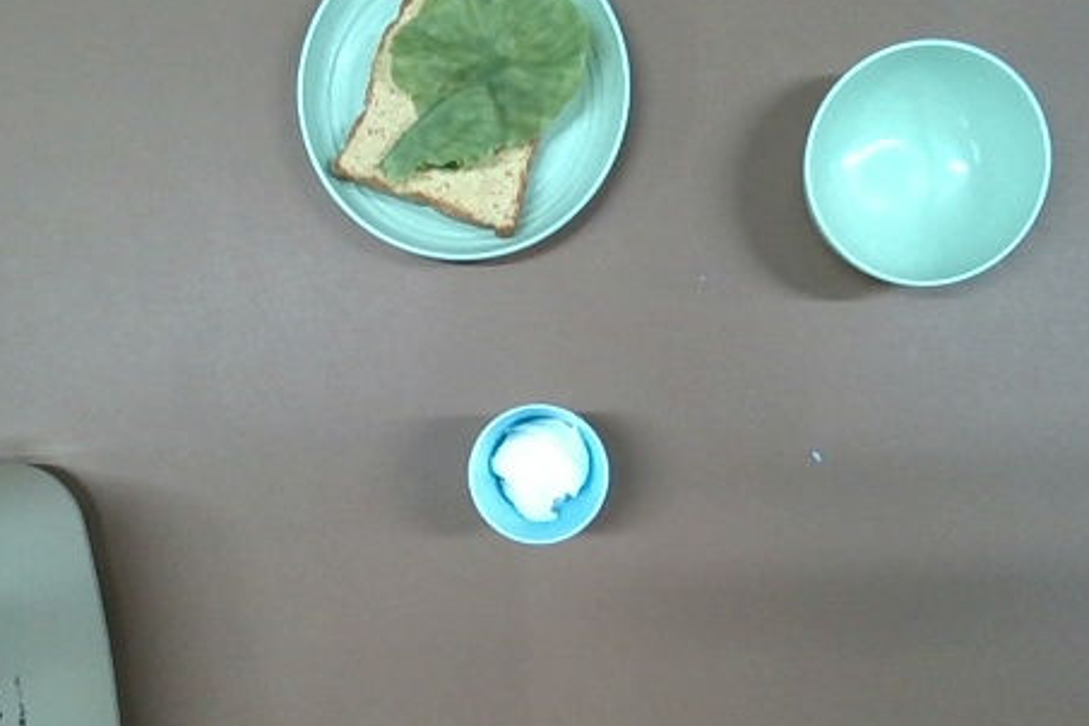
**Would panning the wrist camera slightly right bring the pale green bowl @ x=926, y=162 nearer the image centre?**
yes

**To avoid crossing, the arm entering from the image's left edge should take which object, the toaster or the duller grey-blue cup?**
the toaster

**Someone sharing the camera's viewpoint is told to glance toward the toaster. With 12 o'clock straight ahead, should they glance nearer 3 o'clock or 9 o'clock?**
9 o'clock

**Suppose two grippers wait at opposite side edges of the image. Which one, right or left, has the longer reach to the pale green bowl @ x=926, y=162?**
left

